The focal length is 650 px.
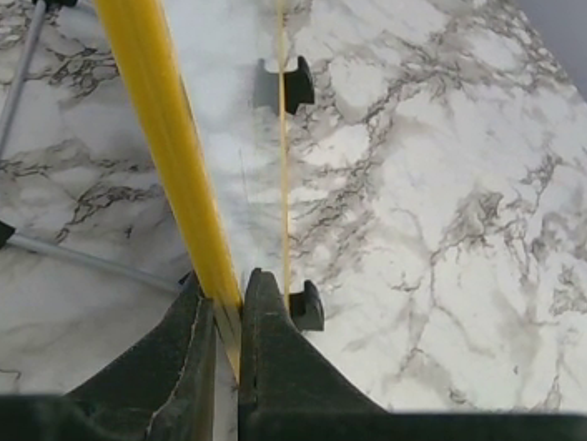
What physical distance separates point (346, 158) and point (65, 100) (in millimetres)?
188

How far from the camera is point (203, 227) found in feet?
0.356

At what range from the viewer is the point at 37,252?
0.269 metres

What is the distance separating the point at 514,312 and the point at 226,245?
1.284ft

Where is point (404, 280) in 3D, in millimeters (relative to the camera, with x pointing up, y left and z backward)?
(-37, -69, -408)

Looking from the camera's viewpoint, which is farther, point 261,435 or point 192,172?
point 192,172

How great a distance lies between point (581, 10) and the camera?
2.468 ft

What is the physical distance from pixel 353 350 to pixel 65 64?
21.2 centimetres

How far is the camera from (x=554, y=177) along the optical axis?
0.608 m

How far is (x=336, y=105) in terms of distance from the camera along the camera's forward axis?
45.0cm

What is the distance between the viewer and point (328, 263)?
1.227 ft

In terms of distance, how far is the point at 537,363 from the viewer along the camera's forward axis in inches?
17.95

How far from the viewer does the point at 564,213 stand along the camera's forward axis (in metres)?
0.585

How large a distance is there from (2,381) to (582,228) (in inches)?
20.30

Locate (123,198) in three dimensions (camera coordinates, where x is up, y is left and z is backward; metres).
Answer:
(0.010, 0.081, -0.308)

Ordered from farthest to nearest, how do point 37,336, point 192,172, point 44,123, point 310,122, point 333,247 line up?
point 310,122 → point 333,247 → point 44,123 → point 37,336 → point 192,172

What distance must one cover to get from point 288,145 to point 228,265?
11.17 inches

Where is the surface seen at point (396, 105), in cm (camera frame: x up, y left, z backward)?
(8.7, -7.8, -49.7)

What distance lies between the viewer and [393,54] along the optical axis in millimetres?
531

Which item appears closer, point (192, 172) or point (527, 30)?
point (192, 172)

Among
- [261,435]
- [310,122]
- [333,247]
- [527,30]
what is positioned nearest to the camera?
[261,435]

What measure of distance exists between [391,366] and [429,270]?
86 mm

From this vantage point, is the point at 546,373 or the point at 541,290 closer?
the point at 546,373
